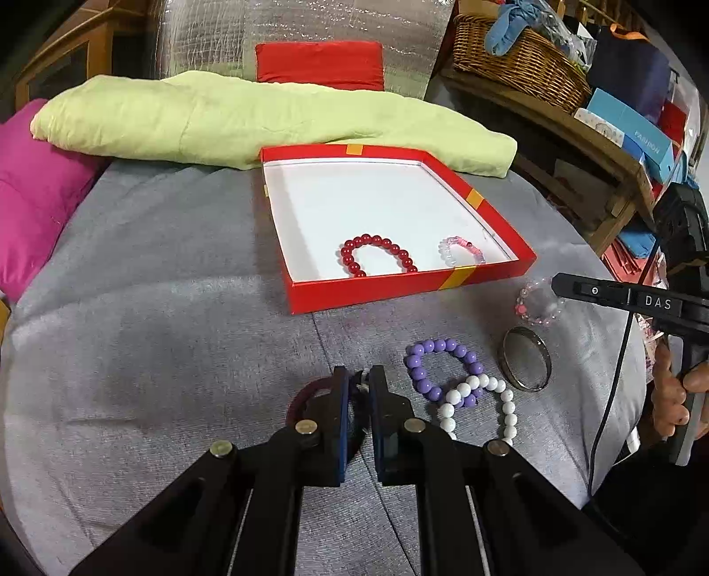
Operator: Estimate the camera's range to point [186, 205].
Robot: 24.7 centimeters
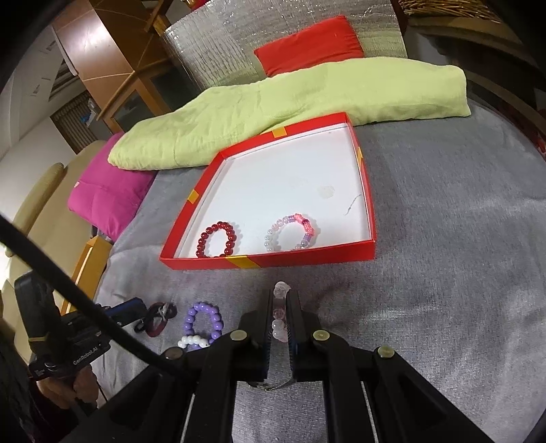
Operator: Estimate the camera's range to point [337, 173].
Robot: 24.6 centimeters
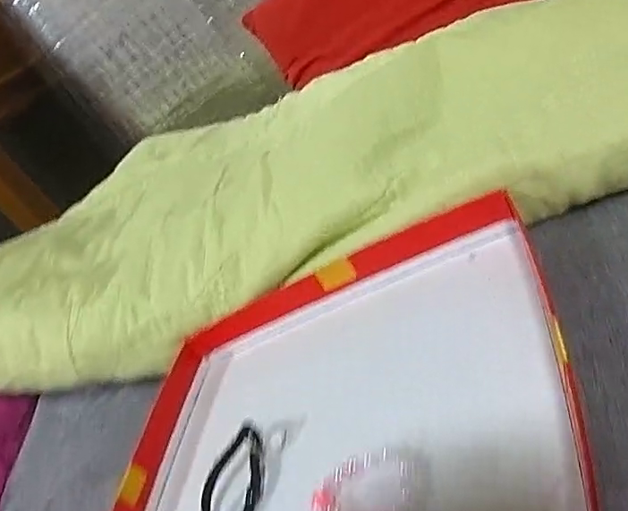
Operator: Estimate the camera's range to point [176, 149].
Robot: 68.9 centimeters
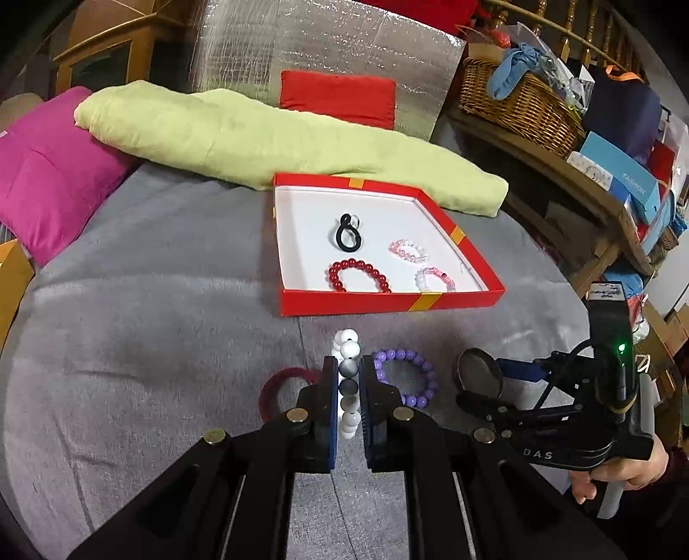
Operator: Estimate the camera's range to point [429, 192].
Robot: 45.4 centimeters
